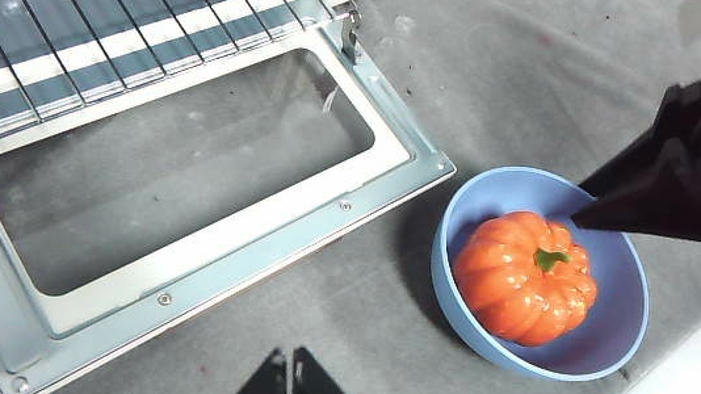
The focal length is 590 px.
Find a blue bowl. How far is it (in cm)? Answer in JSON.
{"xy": [597, 348], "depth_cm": 36.0}
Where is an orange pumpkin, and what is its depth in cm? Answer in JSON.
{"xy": [521, 272], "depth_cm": 34.8}
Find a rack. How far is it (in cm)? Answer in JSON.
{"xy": [20, 16], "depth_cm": 37.6}
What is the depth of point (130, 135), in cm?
39.1
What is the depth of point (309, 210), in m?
0.353
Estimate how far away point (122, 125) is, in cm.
39.3
